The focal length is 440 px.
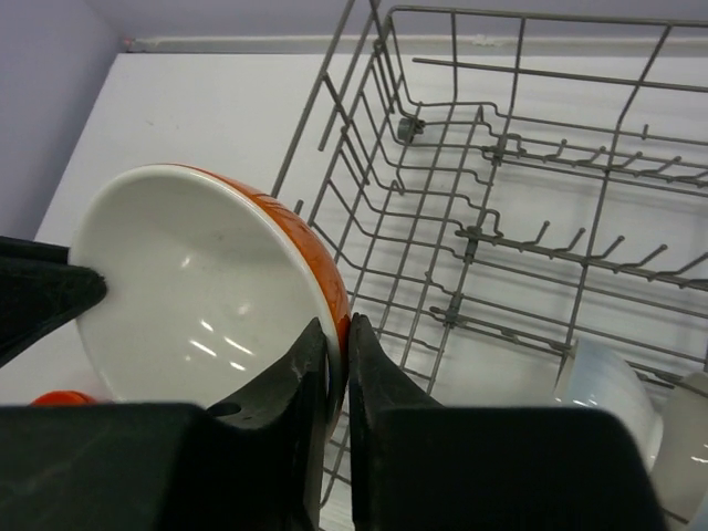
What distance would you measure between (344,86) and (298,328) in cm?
22.9

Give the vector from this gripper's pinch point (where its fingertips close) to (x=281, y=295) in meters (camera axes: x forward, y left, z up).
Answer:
(0.033, 0.026, 0.008)

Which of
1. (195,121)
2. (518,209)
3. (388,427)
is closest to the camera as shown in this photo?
(388,427)

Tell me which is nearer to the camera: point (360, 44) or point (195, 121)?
point (360, 44)

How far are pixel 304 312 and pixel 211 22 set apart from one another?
0.667 metres

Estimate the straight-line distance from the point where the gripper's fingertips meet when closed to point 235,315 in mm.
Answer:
65

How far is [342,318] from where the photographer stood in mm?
135

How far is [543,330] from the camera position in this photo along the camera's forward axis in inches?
16.95

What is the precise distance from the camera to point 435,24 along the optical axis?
0.568 metres

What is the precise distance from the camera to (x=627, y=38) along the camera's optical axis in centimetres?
50.5

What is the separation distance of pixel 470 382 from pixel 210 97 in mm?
537

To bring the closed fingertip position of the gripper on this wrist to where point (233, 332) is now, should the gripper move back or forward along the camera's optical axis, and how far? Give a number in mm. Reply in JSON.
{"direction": "forward", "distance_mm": 45}

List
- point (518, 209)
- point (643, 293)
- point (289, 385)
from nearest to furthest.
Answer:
point (289, 385)
point (643, 293)
point (518, 209)

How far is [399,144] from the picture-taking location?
54.0cm

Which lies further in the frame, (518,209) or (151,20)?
(151,20)

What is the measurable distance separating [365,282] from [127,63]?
1.893 feet

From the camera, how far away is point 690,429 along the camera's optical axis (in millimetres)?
309

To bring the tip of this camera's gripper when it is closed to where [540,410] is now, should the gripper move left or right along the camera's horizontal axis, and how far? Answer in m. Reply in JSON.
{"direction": "right", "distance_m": 0.020}

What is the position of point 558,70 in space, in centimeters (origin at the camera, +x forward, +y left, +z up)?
(51.7, -24.1, 23.7)

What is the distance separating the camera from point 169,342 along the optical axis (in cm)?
19.0

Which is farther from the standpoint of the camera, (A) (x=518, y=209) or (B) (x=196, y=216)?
(A) (x=518, y=209)

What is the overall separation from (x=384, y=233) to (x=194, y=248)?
0.342 metres

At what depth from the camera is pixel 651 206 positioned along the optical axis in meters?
0.439

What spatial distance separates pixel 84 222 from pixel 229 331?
2.81 inches

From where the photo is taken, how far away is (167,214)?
0.542 feet

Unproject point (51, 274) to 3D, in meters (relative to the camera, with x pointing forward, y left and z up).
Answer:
(0.155, 0.109, -0.002)

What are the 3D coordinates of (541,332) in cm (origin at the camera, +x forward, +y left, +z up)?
(43.1, -18.3, -6.3)
